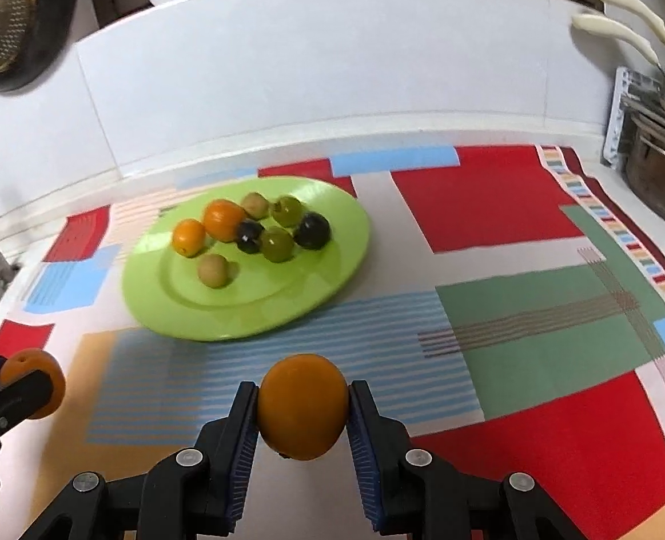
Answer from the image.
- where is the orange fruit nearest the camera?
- it's held between the two black gripper fingers.
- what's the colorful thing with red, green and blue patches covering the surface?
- it's a patterned tablecloth.
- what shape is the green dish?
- round and shallow
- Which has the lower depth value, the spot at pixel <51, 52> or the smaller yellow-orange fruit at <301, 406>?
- The smaller yellow-orange fruit at <301, 406>.
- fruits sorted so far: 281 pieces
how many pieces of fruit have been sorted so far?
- 281 pieces of fruit have been sorted so far.
